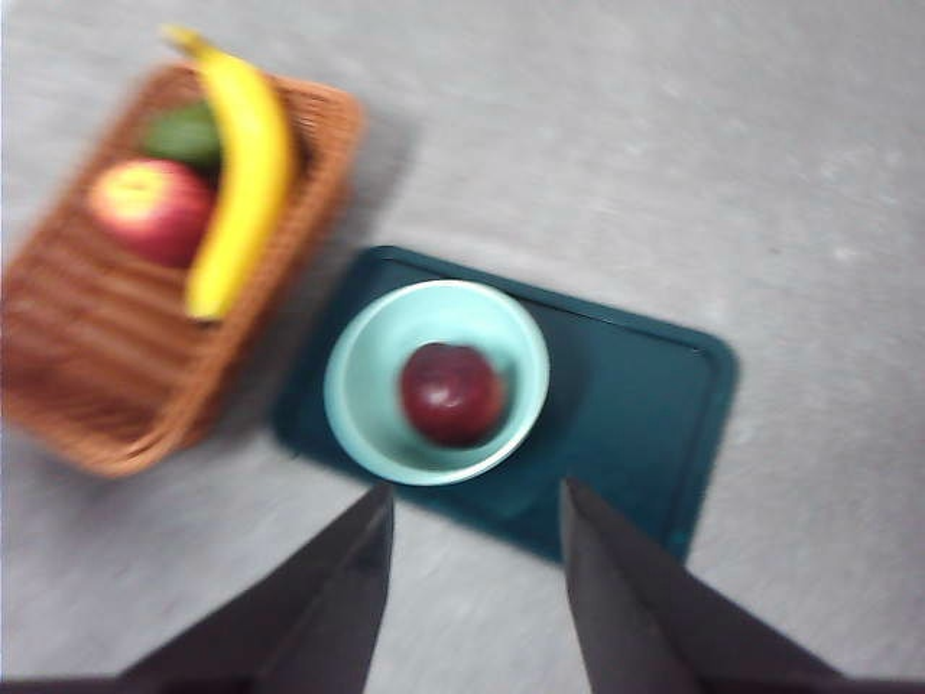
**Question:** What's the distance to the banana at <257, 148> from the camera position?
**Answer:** The camera is 441 millimeters from the banana at <257, 148>.

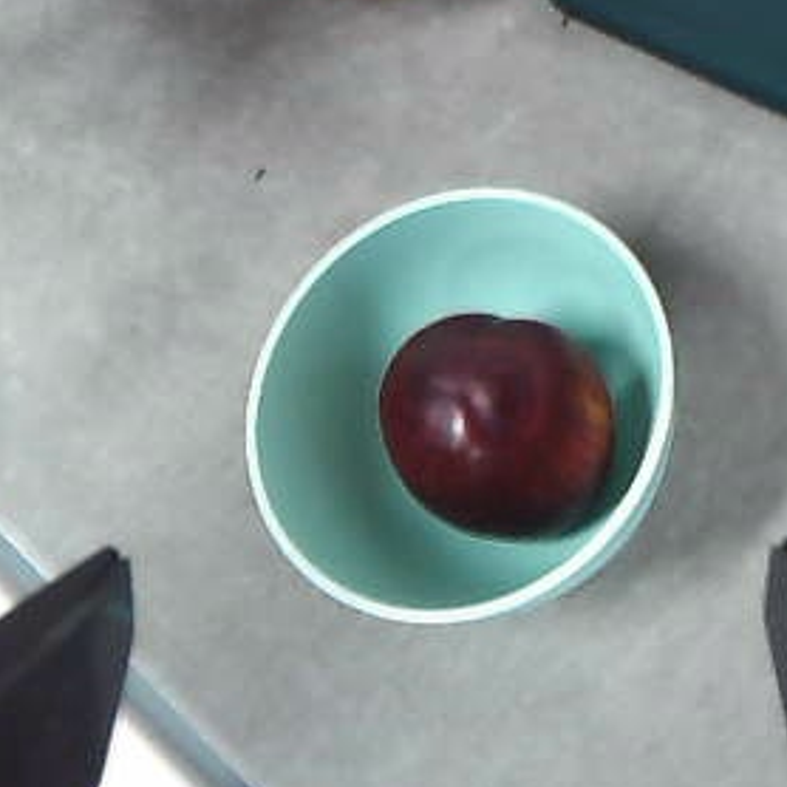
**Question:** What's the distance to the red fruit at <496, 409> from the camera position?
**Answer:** The camera is 314 millimeters from the red fruit at <496, 409>.

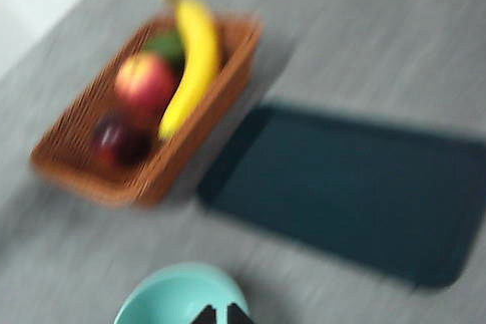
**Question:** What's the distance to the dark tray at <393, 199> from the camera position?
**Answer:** The camera is 410 millimeters from the dark tray at <393, 199>.

